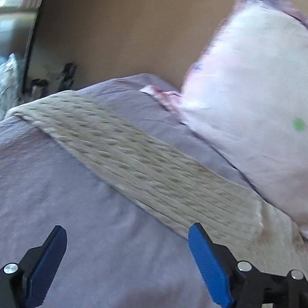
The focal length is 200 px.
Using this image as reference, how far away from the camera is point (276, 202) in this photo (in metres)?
0.292

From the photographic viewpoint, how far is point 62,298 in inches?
3.66

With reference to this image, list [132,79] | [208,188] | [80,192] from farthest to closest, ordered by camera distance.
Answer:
[132,79]
[208,188]
[80,192]

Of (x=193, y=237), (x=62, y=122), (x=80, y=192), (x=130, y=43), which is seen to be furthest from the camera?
(x=130, y=43)

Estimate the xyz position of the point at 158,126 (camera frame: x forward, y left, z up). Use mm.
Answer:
(279, -6, 39)

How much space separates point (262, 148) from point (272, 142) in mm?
20

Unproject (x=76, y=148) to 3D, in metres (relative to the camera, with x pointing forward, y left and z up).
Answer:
(0.183, 0.075, 0.007)

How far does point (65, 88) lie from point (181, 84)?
1.139 ft

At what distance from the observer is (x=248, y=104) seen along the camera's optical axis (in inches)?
10.86

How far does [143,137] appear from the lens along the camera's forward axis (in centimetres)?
24.4

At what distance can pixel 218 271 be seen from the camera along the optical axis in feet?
0.231

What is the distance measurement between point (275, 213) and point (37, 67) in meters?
0.771

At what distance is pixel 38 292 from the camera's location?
5.4cm

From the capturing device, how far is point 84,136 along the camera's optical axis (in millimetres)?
198

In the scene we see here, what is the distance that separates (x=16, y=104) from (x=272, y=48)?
24.04 inches

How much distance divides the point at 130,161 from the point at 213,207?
0.111 meters

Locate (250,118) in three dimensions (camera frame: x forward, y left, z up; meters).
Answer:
(0.278, -0.149, 0.057)

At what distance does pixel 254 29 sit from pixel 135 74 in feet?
1.086

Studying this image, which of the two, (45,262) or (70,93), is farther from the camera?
(70,93)

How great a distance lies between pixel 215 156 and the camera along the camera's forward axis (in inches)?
11.86

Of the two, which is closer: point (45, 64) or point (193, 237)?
point (193, 237)

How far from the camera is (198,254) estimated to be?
0.092m

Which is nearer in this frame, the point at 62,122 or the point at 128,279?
the point at 128,279
